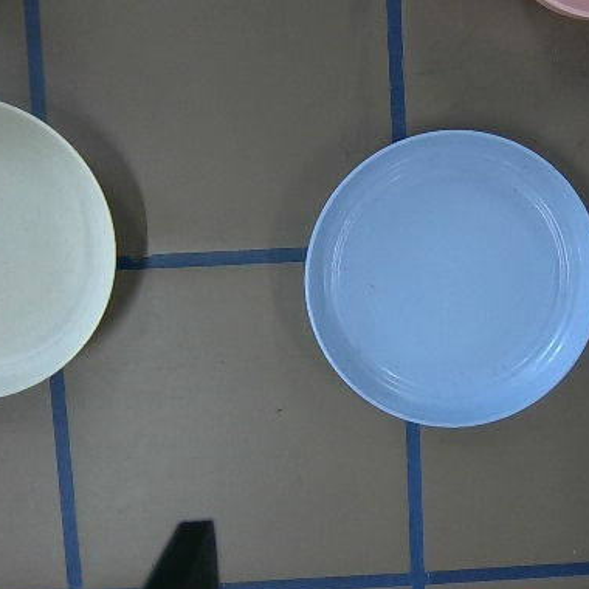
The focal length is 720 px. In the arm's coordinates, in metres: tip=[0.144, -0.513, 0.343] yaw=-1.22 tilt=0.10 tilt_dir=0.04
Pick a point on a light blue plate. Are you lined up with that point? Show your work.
Light blue plate: pixel (453, 279)
Where the gripper would land: (383, 347)
Offset right in the picture ≈ 0.050 m
Offset up in the picture ≈ 0.047 m
Picture right, in the arm's axes = (cos(yaw), sin(yaw)) = (cos(-1.22), sin(-1.22)) = (0.344, -0.939)
Picture up, in the arm's axes = (-sin(yaw), cos(yaw)) = (0.939, 0.344)
Move = offset right × picture right + offset up × picture up = 0.050 × (0.344, -0.939) + 0.047 × (0.939, 0.344) = (0.061, -0.031) m
Target = tip + move = (0.144, -0.513) + (0.061, -0.031) = (0.205, -0.544) m
Length of the move = √(0.061² + (-0.031)²) = 0.068 m
Lined up (within 0.02 m)? 0.068 ≥ 0.02, so no
